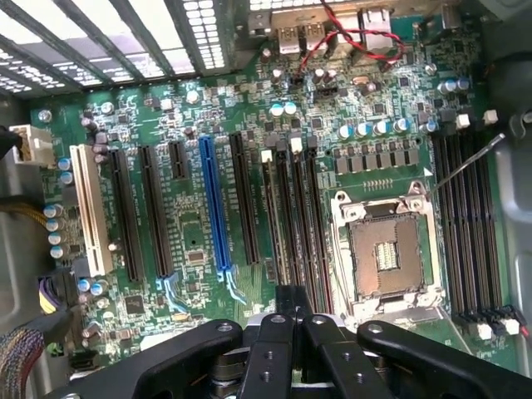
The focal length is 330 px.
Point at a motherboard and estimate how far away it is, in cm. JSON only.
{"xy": [198, 194], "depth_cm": 22.9}
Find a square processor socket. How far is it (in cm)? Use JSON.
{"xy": [386, 258], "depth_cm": 23.6}
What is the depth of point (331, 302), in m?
0.233
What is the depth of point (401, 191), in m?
0.236
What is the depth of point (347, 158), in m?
0.229
